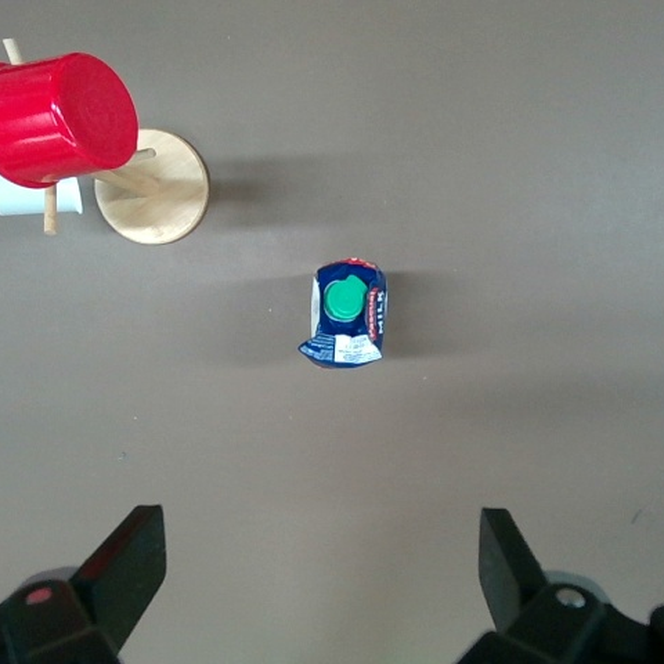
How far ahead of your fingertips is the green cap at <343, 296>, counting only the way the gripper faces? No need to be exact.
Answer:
Approximately 26 cm.
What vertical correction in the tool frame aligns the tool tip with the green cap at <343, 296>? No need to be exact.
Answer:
Up 7 cm.
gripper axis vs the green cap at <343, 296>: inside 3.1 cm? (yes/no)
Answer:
No.
